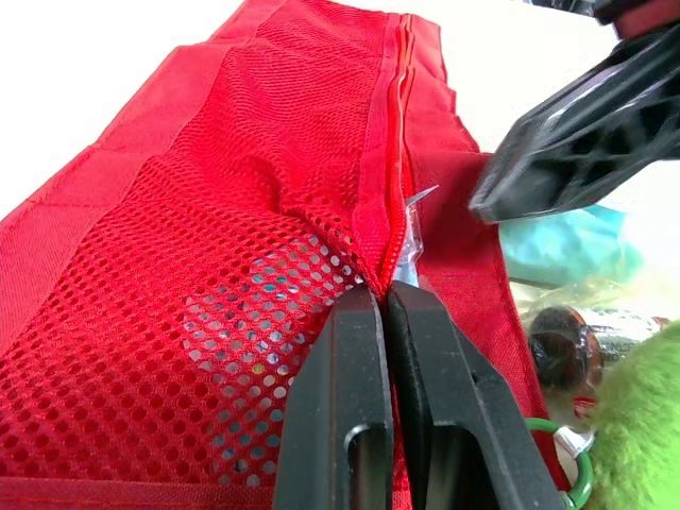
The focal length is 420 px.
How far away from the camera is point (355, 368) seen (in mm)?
64

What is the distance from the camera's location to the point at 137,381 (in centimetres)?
8.7

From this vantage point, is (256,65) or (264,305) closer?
(264,305)

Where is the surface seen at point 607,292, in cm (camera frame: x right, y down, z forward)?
(10.3, 1.5, 16.0)

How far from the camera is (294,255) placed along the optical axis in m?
0.11

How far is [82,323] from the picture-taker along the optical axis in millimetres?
96

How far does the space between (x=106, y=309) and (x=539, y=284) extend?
138 millimetres

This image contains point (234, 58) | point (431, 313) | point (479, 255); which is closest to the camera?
point (431, 313)

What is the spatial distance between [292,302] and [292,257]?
0.01 meters

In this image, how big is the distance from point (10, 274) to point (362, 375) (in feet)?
0.33

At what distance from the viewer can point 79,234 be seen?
0.12 meters

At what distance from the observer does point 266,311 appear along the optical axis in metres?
0.10

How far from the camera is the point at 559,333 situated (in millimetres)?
133

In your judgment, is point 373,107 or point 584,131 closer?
point 584,131

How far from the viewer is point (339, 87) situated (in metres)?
0.18

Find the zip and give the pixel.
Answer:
[400,139]

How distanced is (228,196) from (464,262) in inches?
3.05

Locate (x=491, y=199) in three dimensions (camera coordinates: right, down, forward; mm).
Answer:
(39, -15, 109)
